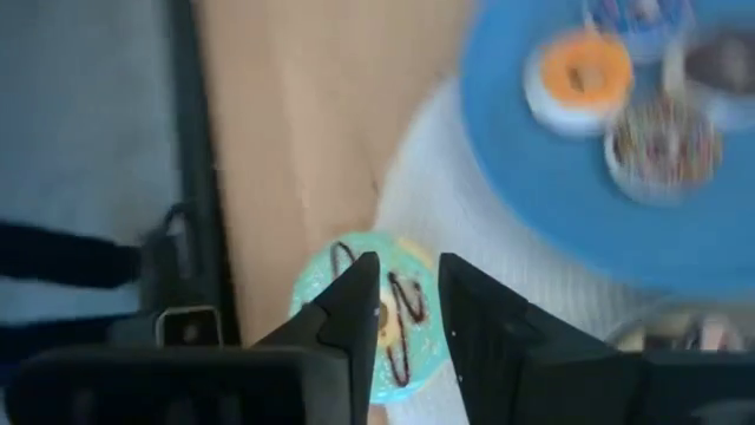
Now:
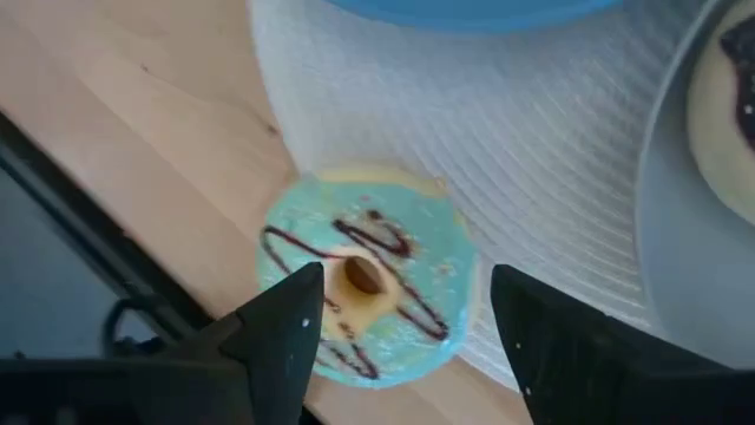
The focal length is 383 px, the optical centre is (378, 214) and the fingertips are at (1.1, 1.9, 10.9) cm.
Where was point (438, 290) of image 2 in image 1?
[421, 354]
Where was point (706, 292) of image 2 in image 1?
out of view
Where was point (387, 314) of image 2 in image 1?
[380, 348]
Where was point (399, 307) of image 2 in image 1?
[389, 348]
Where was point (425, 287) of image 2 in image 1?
[414, 347]
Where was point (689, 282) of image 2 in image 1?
out of view
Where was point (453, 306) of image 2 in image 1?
[421, 371]
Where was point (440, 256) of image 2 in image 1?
[435, 336]
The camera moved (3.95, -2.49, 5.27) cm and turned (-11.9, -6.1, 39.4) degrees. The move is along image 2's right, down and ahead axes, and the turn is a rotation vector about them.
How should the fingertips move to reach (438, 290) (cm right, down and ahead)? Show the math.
In image 1: (421, 354)
Lens distortion: small
Corrected for the turn = (421, 354) rotated by (11.9, 6.1, -39.4) degrees = (510, 207)
Parallax in y = 207 - 290 = -83 px
Pixels from centre = 207 - 214 = -7 px
Depth = (focal length × move down - pixels from centre × move ahead) / parallax = (383 × (-2.49) - (-7) × 5.27) / (-83) = (-953.67 - (-36.89)) / (-83) = -916.78 / (-83) = 11.0 cm
Right of the camera = (x - centre x) × depth / focal length = (438 - 378) × 11.0 / 383 = 1.7 cm
Down from the camera = (y - centre y) × depth / focal length = (290 - 214) × 11.0 / 383 = 2.2 cm
Offset = (right, down, depth) - fingertips = (1.7, 2.2, 11.0) - (1.1, 1.9, 10.9) = (0.6, 0.3, 0.1) cm
If I closed now, would that point be between the fingertips? yes
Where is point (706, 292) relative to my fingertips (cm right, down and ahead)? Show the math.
In image 1: out of view, so can't triangulate
Depth ≈ 10.8 cm
Right of the camera ≈ 9.4 cm
Down from the camera ≈ 2.2 cm
Offset = (right, down, depth) - fingertips = (9.4, 2.2, 10.8) - (1.1, 1.9, 10.9) = (8.3, 0.3, -0.1) cm
If I closed now, would that point be between the fingertips? no
